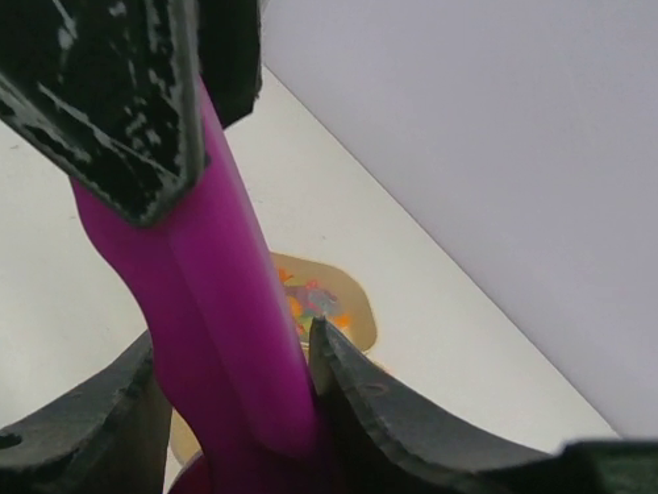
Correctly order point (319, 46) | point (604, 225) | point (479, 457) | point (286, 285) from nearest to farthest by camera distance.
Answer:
point (479, 457), point (286, 285), point (604, 225), point (319, 46)

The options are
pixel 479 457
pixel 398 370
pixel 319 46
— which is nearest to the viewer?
pixel 479 457

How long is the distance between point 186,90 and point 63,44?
1.5 cm

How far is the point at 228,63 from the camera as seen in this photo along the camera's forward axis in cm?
12.9

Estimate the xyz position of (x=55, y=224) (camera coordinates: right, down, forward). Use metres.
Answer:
(-0.235, -0.020, 0.462)

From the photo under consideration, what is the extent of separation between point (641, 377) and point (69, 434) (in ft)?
2.234

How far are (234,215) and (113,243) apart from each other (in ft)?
0.066

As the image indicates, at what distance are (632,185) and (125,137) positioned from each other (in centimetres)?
63.2

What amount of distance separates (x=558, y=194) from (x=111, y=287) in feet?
1.580

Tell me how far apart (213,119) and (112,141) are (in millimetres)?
20

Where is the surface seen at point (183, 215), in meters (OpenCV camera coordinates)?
(-0.022, -0.005, 0.083)

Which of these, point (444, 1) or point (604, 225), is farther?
point (444, 1)

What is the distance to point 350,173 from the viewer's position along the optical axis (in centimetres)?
78.4

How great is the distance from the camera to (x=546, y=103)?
64.7 cm

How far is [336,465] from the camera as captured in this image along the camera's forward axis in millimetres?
105

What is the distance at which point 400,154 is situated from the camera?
2.535ft

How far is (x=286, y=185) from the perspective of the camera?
685 millimetres

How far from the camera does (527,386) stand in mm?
643

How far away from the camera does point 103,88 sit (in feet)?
0.221

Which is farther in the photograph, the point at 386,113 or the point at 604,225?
the point at 386,113

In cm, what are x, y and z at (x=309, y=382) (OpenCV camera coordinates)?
(-0.4, 2.5, 10.5)

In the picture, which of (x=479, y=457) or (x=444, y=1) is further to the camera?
(x=444, y=1)

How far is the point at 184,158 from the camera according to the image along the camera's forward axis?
0.074 meters
